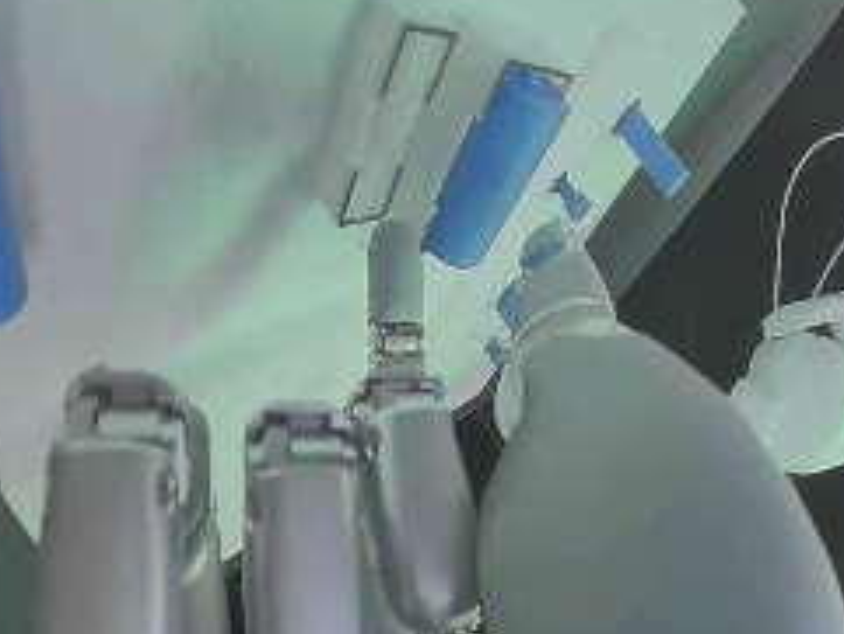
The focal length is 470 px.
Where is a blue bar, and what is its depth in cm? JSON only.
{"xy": [499, 162], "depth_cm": 14.1}
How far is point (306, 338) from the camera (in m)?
0.183
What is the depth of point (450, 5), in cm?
11.6
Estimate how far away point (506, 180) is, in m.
0.145
